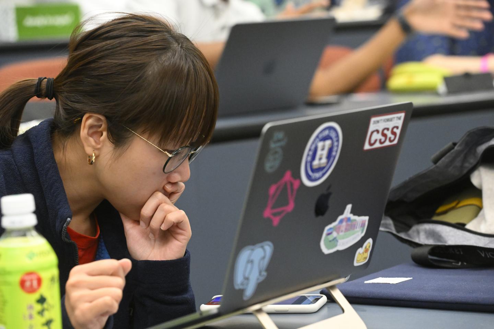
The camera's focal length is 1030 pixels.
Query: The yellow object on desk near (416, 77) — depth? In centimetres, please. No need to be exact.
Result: Around 269 centimetres.
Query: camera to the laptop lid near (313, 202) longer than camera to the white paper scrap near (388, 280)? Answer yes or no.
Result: no
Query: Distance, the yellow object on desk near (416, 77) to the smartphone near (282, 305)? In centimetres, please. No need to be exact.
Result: approx 153 centimetres
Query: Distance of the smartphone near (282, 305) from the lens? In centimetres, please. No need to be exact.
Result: About 126 centimetres from the camera.
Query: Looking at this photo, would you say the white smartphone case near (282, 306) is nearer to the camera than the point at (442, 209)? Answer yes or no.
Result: yes
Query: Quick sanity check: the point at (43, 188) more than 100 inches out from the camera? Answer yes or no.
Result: no
